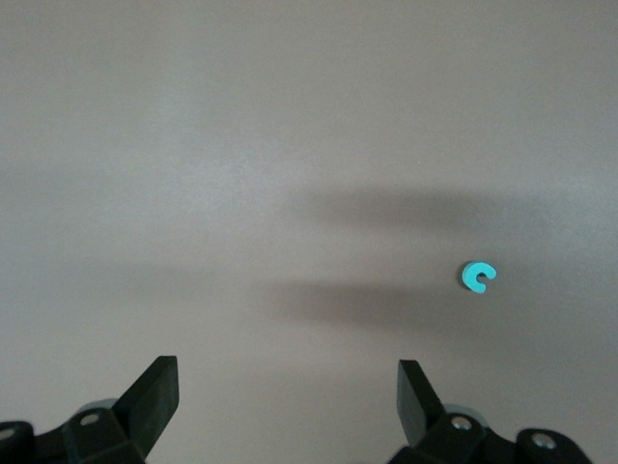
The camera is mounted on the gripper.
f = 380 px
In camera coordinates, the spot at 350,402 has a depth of 33.1 cm.
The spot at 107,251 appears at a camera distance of 33.1 cm.
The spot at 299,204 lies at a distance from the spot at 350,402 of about 18.0 cm.
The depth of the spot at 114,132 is 32.1 cm.
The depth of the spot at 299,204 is 31.7 cm.
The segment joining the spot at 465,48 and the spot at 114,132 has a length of 30.1 cm.
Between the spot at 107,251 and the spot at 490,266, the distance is 33.1 cm.
